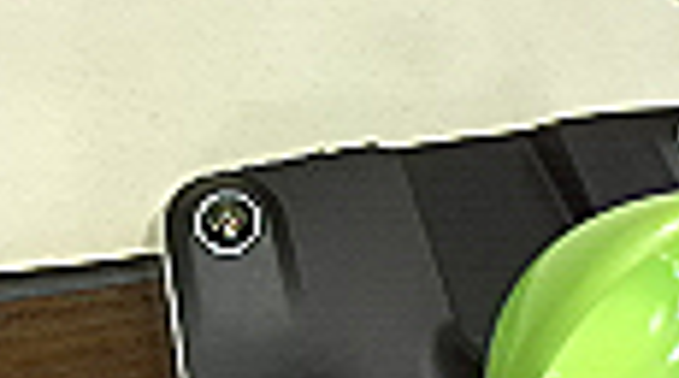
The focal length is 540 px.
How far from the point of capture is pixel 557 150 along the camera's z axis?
0.59m

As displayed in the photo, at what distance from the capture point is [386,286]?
0.47 m

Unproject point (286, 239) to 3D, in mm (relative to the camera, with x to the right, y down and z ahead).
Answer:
(-46, 44, 477)

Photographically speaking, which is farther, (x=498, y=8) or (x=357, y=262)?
(x=498, y=8)

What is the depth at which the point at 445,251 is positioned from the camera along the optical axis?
0.54m

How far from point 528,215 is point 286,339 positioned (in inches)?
11.63

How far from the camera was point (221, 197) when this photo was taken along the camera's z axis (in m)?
0.48

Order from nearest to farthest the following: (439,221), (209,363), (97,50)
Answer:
(209,363)
(439,221)
(97,50)

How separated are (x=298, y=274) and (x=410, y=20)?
50.8cm

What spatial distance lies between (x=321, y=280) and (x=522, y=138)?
32.5cm

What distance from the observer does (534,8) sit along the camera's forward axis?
32.98 inches

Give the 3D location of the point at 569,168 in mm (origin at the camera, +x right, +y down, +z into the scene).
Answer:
(256, -23, 575)

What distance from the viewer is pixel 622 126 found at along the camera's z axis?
606mm

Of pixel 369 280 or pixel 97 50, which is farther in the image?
pixel 97 50

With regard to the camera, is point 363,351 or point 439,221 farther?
point 439,221

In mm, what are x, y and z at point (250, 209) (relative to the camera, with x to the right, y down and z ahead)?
(-76, 18, 476)

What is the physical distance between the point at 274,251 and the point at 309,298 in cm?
5.1

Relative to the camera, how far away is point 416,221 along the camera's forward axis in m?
0.50

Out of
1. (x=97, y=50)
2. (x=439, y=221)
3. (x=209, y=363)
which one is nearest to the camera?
(x=209, y=363)

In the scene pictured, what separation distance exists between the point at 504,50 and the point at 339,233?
0.45 metres

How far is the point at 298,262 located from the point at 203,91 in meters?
0.30

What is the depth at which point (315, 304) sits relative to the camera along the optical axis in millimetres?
460

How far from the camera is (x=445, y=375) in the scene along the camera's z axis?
447mm
